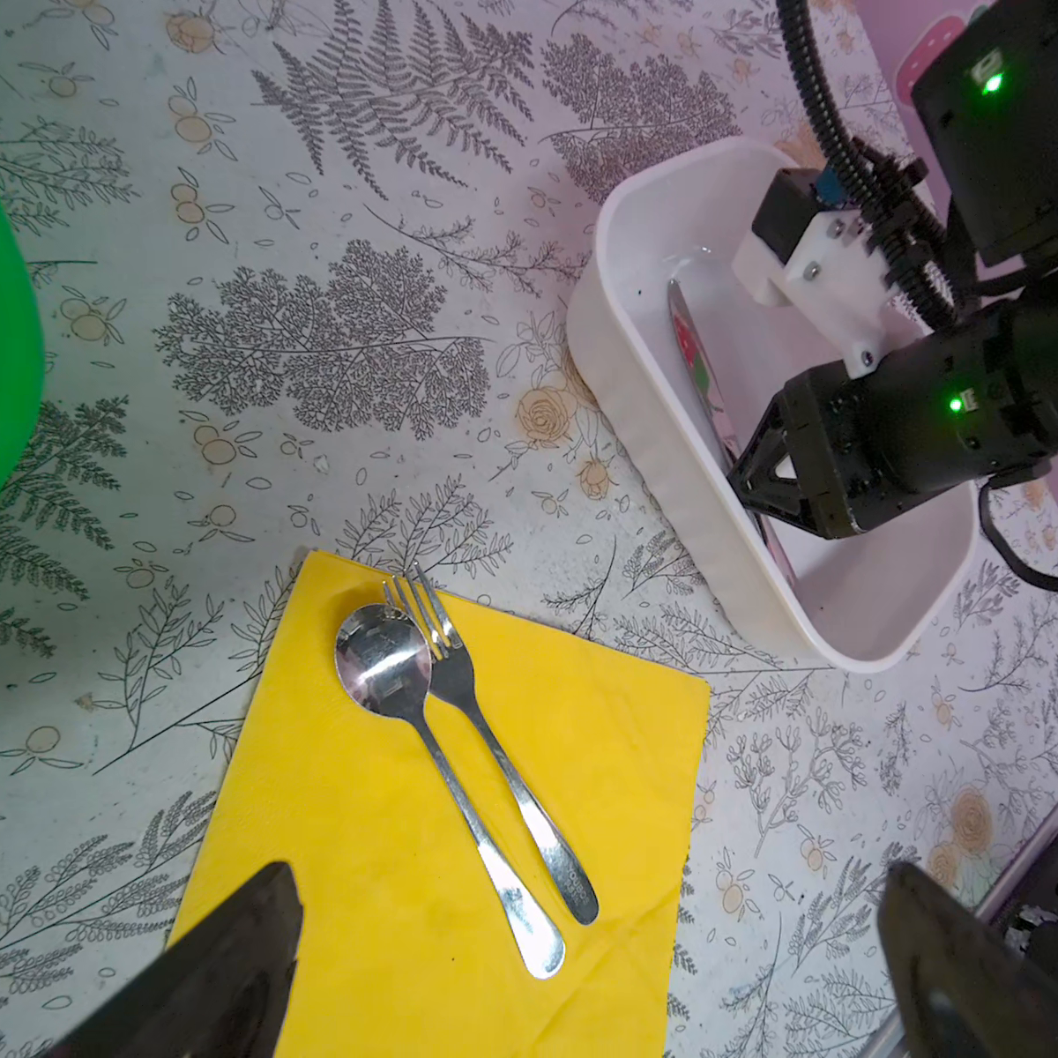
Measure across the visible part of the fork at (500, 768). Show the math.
Physical size ≈ 16.3 cm
Edge pixels: (400, 578), (583, 924)
Size in pixels = √((583 - 400)² + (924 - 578)²) = 391 px
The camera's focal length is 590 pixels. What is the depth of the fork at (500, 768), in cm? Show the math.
Distance from the camera = focal length · physical size / size in pixels = 590 · 16.3 / 391 = 24.6 cm
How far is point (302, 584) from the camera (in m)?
0.237
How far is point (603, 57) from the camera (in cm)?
35.9
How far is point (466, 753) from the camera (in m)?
0.254
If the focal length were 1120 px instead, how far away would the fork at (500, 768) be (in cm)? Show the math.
Distance from the camera = focal length · physical size / size in pixels = 1120 · 16.3 / 391 = 46.7 cm
